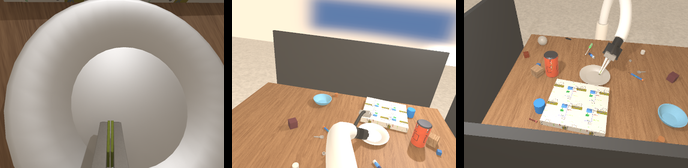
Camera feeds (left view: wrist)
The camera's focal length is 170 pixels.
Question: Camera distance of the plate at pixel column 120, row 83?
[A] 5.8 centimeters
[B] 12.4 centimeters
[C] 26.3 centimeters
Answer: B

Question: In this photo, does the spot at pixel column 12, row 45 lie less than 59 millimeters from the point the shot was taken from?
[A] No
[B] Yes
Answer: A

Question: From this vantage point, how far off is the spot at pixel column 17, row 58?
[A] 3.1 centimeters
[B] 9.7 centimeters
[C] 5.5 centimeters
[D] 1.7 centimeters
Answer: B

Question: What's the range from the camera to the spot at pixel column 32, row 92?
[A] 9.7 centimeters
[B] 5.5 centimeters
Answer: A

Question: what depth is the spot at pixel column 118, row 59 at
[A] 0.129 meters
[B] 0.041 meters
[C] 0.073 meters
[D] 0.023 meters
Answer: A

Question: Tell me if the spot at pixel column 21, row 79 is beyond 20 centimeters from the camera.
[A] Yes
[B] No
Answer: B

